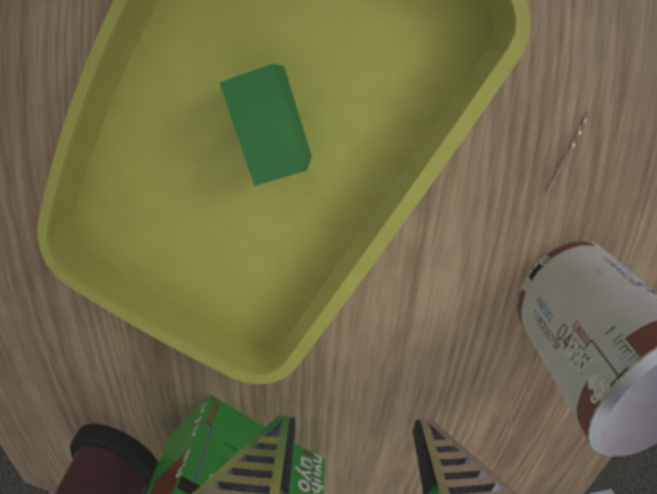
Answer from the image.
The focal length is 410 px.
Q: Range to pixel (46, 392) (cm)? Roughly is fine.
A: around 29 cm
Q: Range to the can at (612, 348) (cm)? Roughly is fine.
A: around 14 cm
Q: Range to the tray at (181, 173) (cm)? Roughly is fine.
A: around 21 cm
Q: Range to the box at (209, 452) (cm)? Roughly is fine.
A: around 23 cm
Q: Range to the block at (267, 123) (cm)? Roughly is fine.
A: around 17 cm
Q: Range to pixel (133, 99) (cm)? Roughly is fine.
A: around 19 cm
